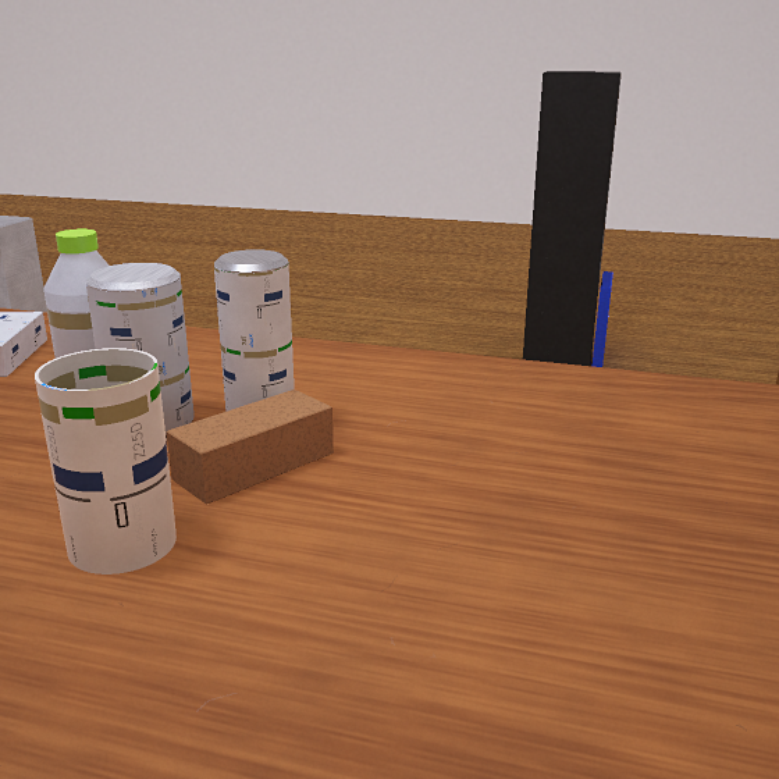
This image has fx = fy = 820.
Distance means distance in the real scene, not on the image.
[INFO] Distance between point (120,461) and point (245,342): 6.7 inches
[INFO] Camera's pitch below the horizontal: 23°
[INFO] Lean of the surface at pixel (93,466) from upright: 0°
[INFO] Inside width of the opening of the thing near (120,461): 2.4 inches
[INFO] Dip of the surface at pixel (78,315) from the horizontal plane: 90°
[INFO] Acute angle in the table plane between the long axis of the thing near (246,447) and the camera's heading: 47°
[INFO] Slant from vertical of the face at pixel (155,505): 0°
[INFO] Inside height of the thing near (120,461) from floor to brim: 4.3 inches
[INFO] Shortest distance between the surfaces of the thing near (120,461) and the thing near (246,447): 1.1 inches
